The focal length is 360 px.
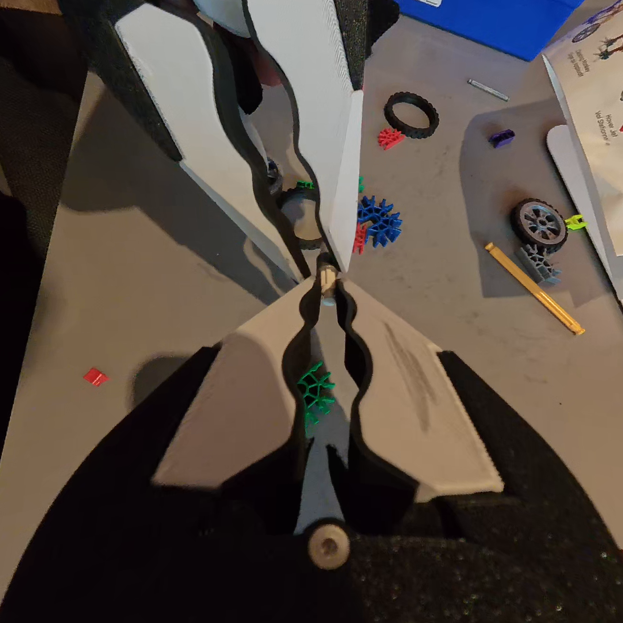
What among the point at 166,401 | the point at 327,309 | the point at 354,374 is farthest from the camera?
the point at 327,309

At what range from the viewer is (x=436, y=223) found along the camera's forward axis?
25.3 cm

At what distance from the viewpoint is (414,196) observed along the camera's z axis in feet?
0.851

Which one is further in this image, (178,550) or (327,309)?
(327,309)

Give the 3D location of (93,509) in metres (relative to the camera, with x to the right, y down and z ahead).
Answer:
(-0.036, 0.033, 0.061)

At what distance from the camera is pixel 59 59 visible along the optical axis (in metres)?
0.302

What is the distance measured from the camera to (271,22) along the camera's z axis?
108mm

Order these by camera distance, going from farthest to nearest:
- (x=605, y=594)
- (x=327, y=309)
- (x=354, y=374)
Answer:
(x=327, y=309) > (x=354, y=374) > (x=605, y=594)

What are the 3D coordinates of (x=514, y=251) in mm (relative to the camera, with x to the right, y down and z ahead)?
(151, -43, 254)

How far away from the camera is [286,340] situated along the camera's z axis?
99 millimetres

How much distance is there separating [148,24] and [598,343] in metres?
0.297

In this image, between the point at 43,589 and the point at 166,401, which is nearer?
the point at 43,589

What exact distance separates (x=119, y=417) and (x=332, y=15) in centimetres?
18.2

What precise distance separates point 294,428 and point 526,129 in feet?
1.187

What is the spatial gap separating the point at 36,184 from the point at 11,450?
0.695 ft

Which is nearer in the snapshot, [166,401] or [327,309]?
[166,401]

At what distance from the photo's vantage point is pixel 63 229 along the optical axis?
0.208m

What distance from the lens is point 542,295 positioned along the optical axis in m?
0.235

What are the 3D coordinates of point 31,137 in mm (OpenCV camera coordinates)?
(-210, -131, 287)

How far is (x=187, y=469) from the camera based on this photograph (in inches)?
2.63

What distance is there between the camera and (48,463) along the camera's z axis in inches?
6.44

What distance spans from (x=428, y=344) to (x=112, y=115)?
0.258 meters

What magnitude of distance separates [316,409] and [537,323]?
6.42 inches
